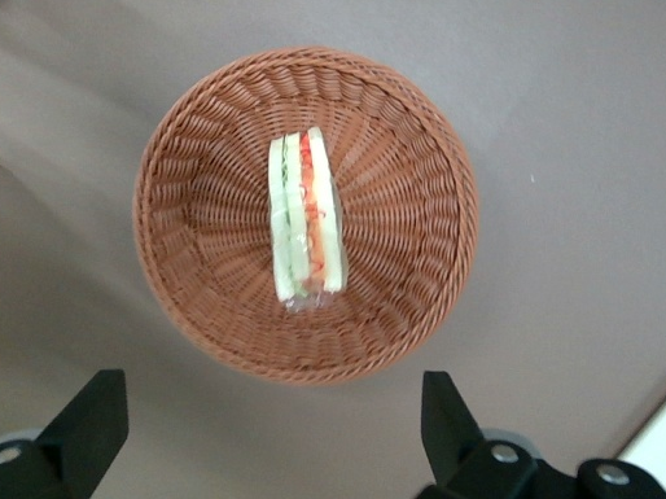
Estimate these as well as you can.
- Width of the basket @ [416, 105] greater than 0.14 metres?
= yes
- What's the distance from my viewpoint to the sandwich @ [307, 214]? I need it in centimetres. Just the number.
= 37.9
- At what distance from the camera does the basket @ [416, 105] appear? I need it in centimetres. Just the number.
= 39.7
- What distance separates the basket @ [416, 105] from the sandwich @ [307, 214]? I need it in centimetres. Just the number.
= 12.3
